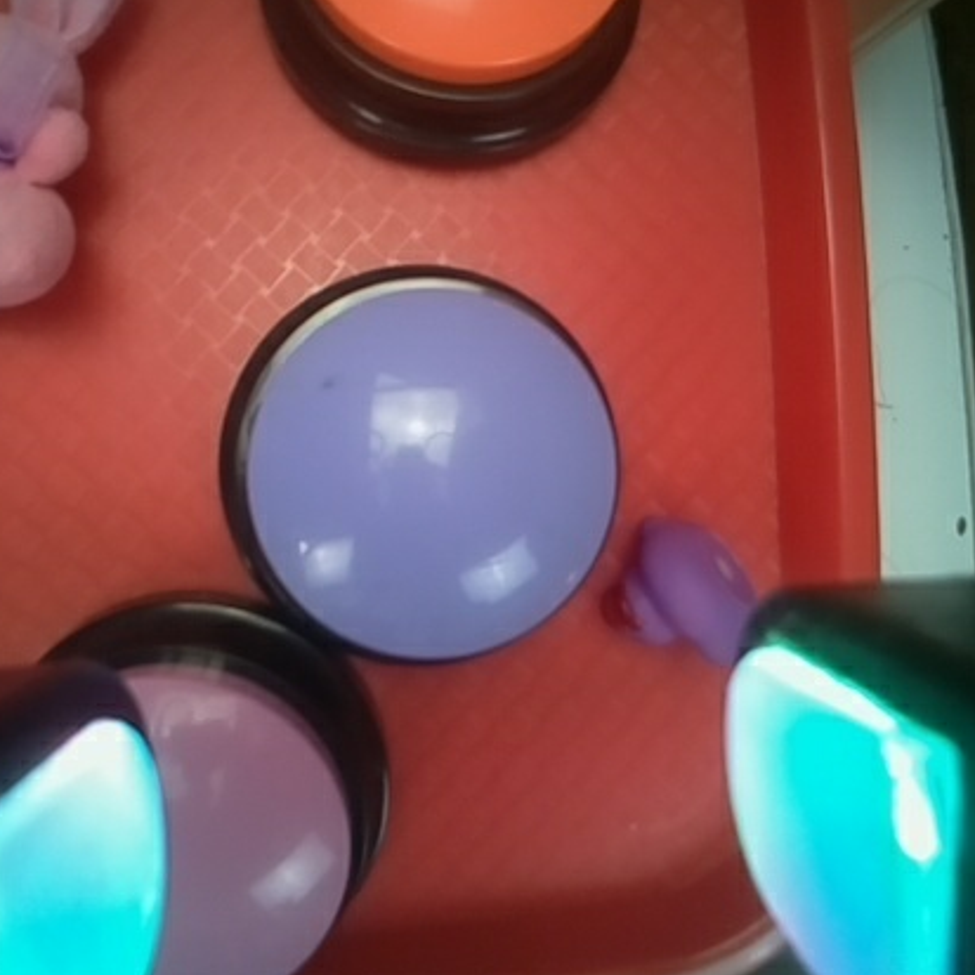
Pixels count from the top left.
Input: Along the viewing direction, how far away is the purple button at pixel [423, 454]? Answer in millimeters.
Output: 146 millimeters
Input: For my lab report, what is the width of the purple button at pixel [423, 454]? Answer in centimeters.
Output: 7.8 centimeters
